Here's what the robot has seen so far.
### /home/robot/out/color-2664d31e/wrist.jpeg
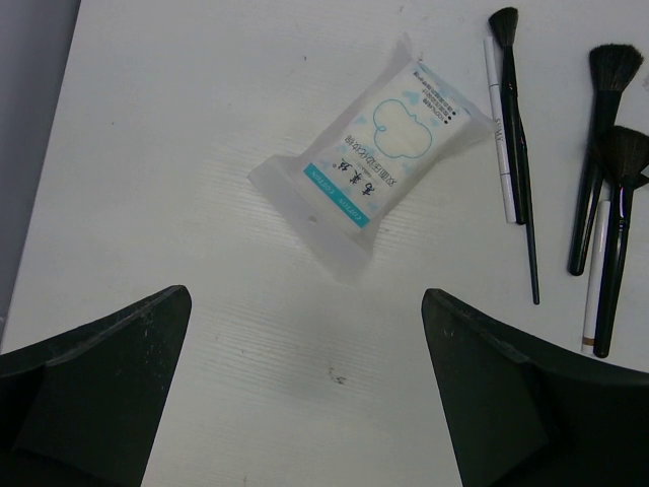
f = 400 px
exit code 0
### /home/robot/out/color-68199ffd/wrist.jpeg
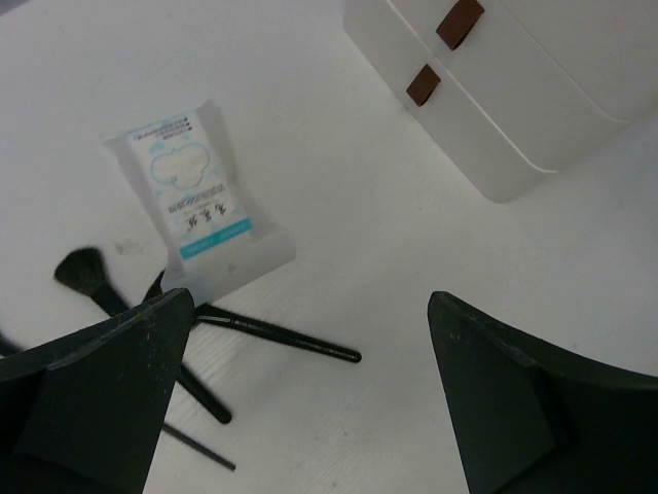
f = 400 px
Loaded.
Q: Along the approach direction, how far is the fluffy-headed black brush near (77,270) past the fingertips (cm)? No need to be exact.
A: 11
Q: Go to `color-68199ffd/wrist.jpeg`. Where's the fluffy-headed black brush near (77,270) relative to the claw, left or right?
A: left
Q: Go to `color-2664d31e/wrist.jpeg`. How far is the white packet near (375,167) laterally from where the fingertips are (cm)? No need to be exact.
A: right by 4
